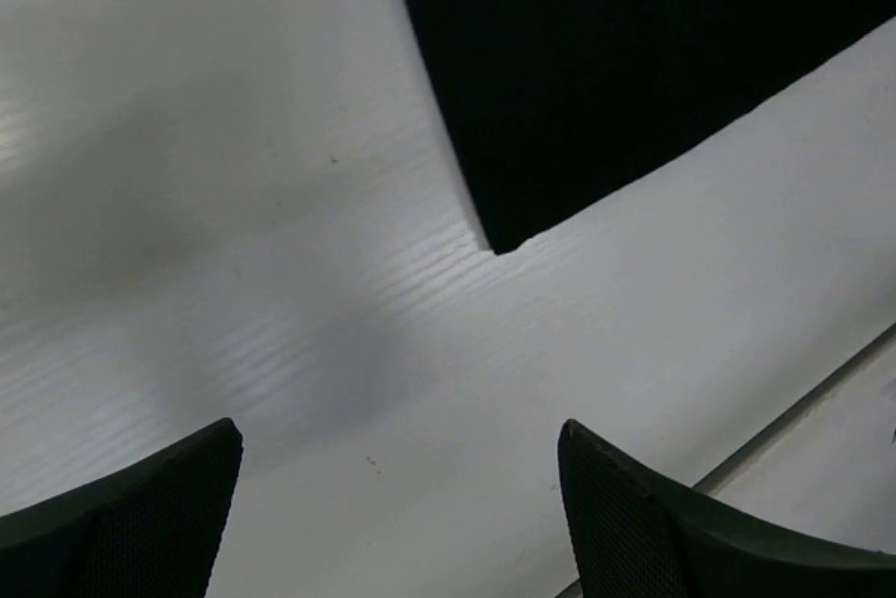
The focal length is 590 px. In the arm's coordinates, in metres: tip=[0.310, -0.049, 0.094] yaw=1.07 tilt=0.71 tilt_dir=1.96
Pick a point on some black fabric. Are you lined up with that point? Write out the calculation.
Black fabric: at (570, 97)
Spot straight below the gripper: (298, 339)
Error right in the picture ≈ 0.116 m
Error up in the picture ≈ 0.088 m
Picture right, in the arm's axes = (cos(yaw), sin(yaw)) = (cos(1.07), sin(1.07)) = (0.480, 0.877)
Picture up, in the arm's axes = (-sin(yaw), cos(yaw)) = (-0.877, 0.480)
Move = error right * picture right + error up * picture up = 0.116 * (0.480, 0.877) + 0.088 * (-0.877, 0.480) = (-0.021, 0.144) m
Target = tip + move = (0.310, -0.049) + (-0.021, 0.144) = (0.289, 0.095) m
Length of the move = sqrt((-0.021)^2 + 0.144^2) = 0.146 m
Lined up (within 0.02 m)? 0.146 >= 0.02, so no
